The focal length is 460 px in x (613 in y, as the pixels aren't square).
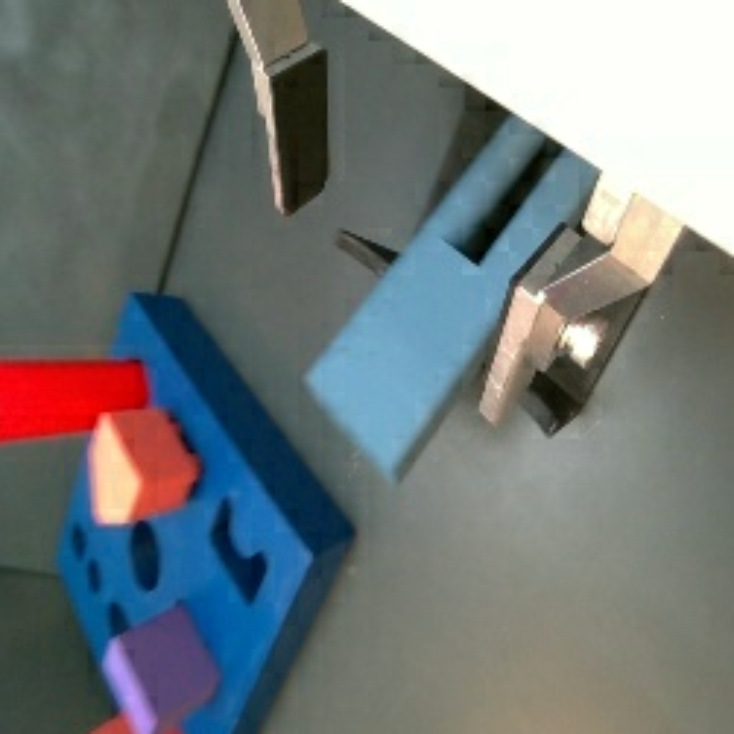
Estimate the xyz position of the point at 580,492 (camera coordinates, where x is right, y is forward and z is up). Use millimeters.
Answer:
(111, 238, -49)

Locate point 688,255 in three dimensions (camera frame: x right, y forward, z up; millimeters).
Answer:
(149, 213, 39)

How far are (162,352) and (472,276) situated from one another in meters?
0.247

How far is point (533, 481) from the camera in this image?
0.251 m

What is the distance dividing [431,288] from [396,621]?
0.179m

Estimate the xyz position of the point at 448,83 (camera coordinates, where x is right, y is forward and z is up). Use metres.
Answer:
(0.049, 0.274, 0.127)

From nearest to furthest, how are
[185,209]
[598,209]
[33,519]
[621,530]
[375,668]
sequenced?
[598,209] < [621,530] < [375,668] < [185,209] < [33,519]

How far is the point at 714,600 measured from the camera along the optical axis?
20.9cm

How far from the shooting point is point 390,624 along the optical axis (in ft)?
0.977

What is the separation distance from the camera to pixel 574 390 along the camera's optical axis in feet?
0.760

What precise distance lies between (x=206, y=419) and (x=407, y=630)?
0.171 meters

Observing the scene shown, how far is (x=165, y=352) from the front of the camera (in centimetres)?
33.9

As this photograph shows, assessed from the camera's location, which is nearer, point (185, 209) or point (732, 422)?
point (732, 422)

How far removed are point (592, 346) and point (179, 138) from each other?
0.334 m

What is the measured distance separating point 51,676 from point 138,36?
0.444 meters

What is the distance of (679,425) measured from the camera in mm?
216

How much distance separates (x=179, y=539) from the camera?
333 millimetres

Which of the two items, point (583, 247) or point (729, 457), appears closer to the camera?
point (583, 247)

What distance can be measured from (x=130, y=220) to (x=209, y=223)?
0.231ft

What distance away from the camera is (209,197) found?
38.5 centimetres

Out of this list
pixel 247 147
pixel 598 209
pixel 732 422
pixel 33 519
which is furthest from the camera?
pixel 33 519

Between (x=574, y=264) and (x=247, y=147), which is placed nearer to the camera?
(x=574, y=264)

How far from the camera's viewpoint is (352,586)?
1.028 feet
